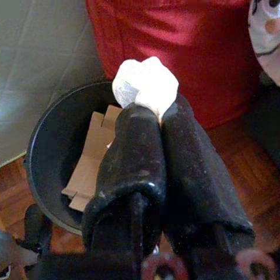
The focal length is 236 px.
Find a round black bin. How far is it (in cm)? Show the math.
Location: (43, 165)
Edge pixels: (46, 217), (82, 85)
Span in the image = √((82 - 46)² + (217 - 85)²) = 137 px
True span ≈ 24.8 cm
Depth = focal length × true span / span in the image = 236 × 24.8 / 137 = 42.7 cm
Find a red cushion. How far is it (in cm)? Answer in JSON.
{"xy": [180, 43], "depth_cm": 36.7}
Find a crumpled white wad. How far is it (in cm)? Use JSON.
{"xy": [145, 85], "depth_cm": 8.1}
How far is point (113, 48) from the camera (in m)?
0.369
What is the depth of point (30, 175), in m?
0.421
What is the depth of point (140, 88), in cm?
8.1
